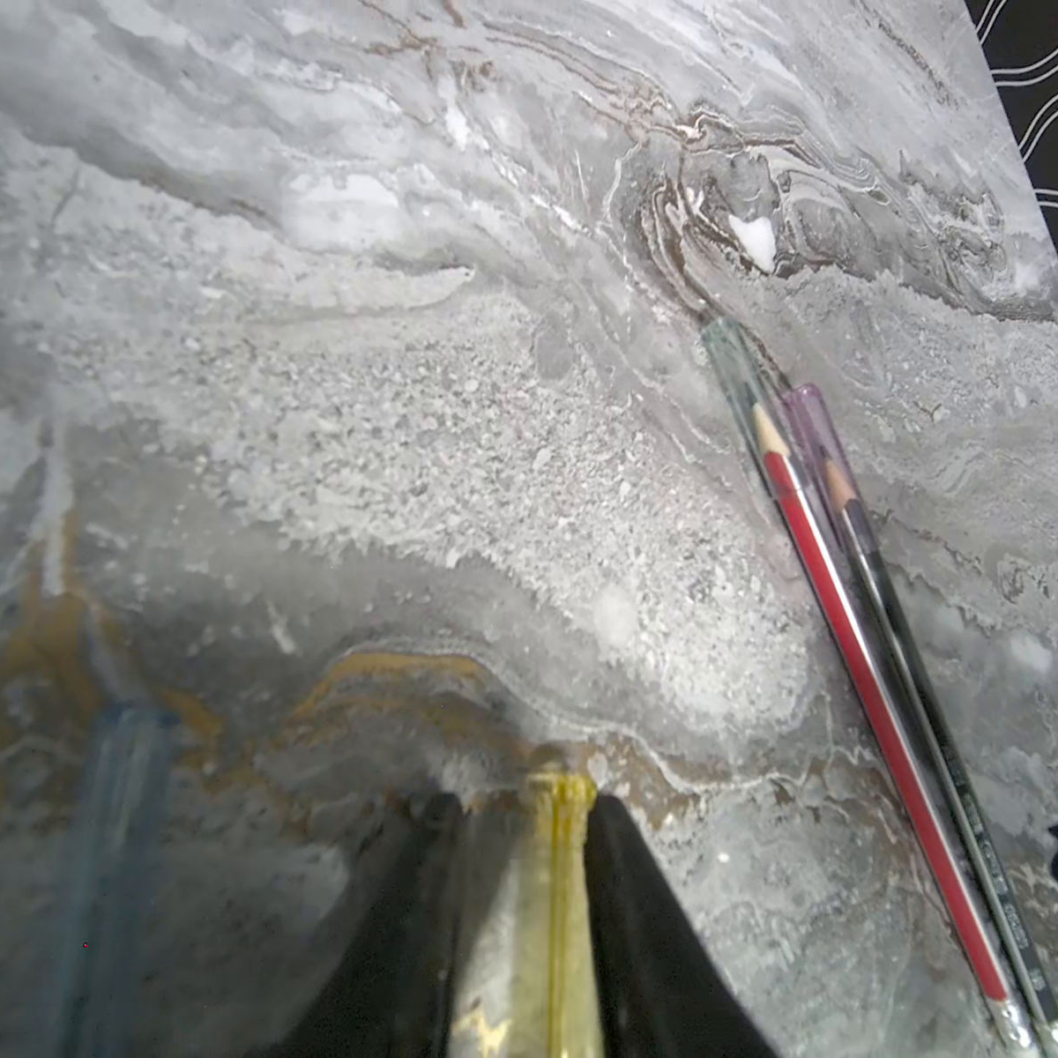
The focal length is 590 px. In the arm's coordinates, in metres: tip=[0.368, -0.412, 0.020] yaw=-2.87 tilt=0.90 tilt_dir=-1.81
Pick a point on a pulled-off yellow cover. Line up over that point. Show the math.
Pulled-off yellow cover: pixel (559, 880)
Spot straight below the gripper: (517, 832)
Error right in the image ≈ 0.008 m
Error up in the image ≈ -0.007 m
Image right, in the arm's axes = (cos(yaw), sin(yaw)) = (cos(-2.87), sin(-2.87)) = (-0.963, -0.268)
Image up, in the arm's axes = (-sin(yaw), cos(yaw)) = (0.268, -0.963)
Move = error right × image right + error up × image up = 0.008 × (-0.963, -0.268) + (-0.007) × (0.268, -0.963) = (-0.010, 0.005) m
New position = tip + move = (0.368, -0.412) + (-0.010, 0.005) = (0.358, -0.407) m
Distance to move = √((-0.010)² + 0.005²) = 0.011 m
Already lined up (within 0.02 m)? 0.011 < 0.02, so yes
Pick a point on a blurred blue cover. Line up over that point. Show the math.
Blurred blue cover: pixel (115, 825)
Spot straight below the gripper: (517, 832)
Error right in the image ≈ -0.056 m
Error up in the image ≈ 0.007 m
Image right, in the arm's axes = (cos(yaw), sin(yaw)) = (cos(-2.87), sin(-2.87)) = (-0.963, -0.268)
Image up, in the arm's axes = (-sin(yaw), cos(yaw)) = (0.268, -0.963)
Move = error right × image right + error up × image up = -0.056 × (-0.963, -0.268) + 0.007 × (0.268, -0.963) = (0.056, 0.008) m
New position = tip + move = (0.368, -0.412) + (0.056, 0.008) = (0.424, -0.404) m
Distance to move = √(0.056² + 0.008²) = 0.057 m
Already lined up (within 0.02 m)? 0.057 ≥ 0.02, so no
